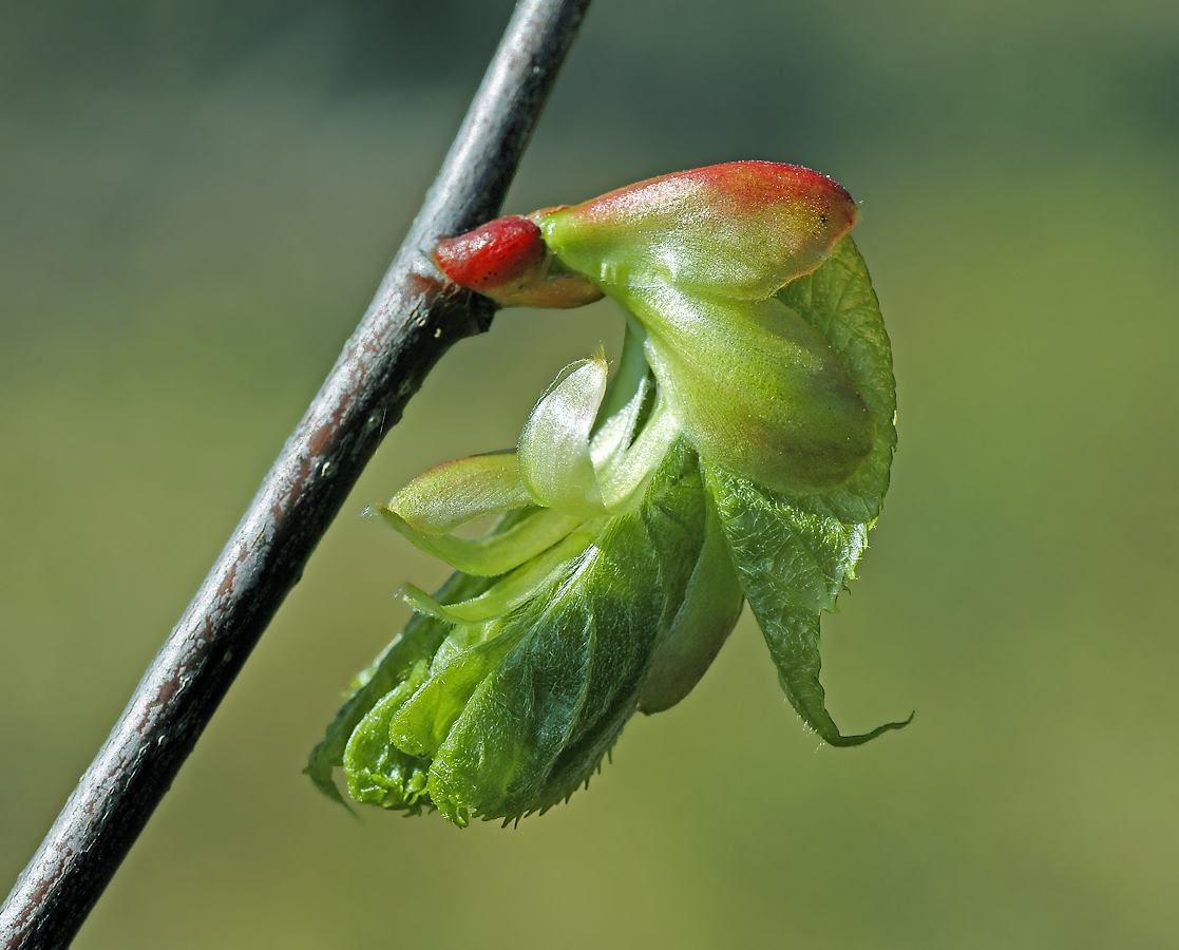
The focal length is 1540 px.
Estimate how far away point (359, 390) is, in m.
0.053
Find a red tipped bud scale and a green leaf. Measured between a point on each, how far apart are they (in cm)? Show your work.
Red tipped bud scale: at (706, 230), depth ≈ 5.0 cm
Green leaf: at (817, 524), depth ≈ 5.3 cm
Offset in the image plane ≈ 1.0 cm
Depth offset = 5.3 - 5.0 = 0.3 cm
Straight-line distance = √(offset in the image plane² + depth offset²) = √(1.0² + 0.3²) = 1.0 cm
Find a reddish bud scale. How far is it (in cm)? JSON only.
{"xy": [511, 266], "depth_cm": 5.2}
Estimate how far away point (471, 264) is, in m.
0.053
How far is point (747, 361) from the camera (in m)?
0.051
